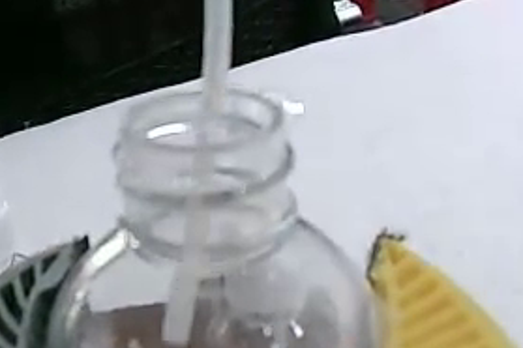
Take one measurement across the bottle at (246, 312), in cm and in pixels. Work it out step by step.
Physical size ≈ 3.9 cm
Edge pixels: (53, 312), (373, 312)
Size in the image = 373 - 53 = 320 px
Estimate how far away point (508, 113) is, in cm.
44.2
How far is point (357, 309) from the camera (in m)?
0.10
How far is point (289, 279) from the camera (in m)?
0.10
